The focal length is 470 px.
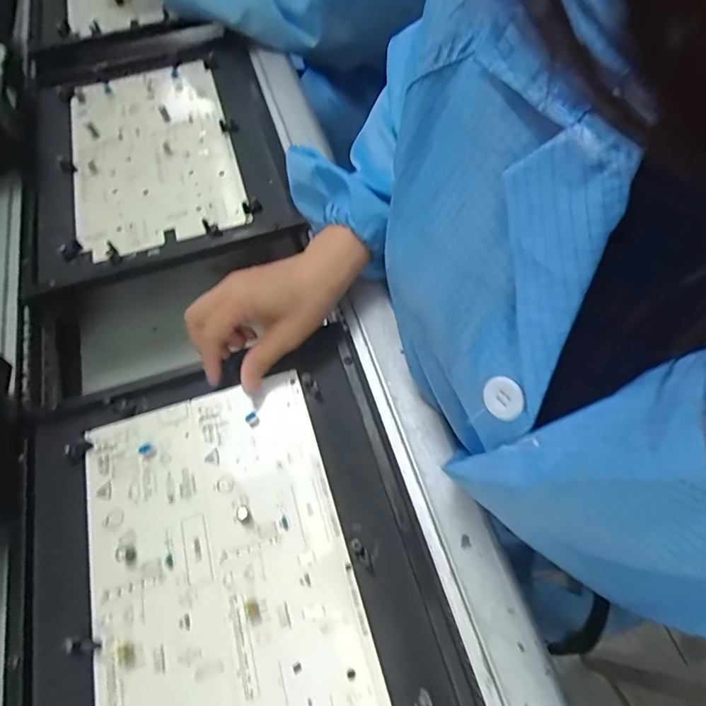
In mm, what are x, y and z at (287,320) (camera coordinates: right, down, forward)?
(-50, -24, 354)

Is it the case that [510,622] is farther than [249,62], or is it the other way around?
[249,62]

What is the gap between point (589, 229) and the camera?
174 millimetres

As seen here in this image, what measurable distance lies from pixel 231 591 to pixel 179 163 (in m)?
0.434

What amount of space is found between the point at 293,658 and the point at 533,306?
0.263m

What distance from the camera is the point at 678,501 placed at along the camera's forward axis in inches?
7.13

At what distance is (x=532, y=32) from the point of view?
0.612 feet

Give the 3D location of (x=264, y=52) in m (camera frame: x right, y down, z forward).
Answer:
(-0.108, -0.367, 0.570)

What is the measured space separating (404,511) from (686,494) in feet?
0.621

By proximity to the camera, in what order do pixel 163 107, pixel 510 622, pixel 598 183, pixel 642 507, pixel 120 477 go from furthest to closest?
1. pixel 163 107
2. pixel 120 477
3. pixel 510 622
4. pixel 642 507
5. pixel 598 183

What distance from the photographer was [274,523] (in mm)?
335

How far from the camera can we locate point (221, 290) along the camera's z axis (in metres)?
0.366

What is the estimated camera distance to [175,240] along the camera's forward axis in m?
0.462

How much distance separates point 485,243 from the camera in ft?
0.705

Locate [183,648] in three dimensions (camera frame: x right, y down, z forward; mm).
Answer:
(-108, 189, 299)

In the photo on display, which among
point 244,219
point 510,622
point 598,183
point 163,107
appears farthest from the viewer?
point 163,107

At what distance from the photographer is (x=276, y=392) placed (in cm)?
38.5

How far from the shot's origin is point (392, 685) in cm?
28.9

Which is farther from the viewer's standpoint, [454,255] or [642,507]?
[454,255]

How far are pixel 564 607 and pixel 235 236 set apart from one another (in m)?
0.434

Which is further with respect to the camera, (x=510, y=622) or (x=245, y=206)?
(x=245, y=206)

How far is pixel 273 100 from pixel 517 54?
0.407 meters

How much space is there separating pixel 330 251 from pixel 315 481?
0.178 meters
